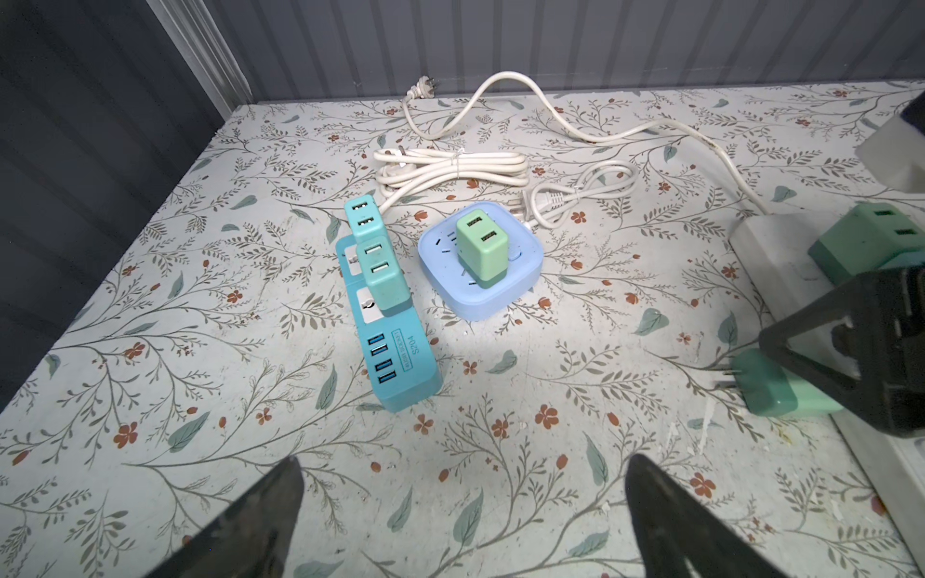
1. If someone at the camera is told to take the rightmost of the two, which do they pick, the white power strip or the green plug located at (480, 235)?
The white power strip
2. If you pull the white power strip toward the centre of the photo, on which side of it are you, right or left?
Left
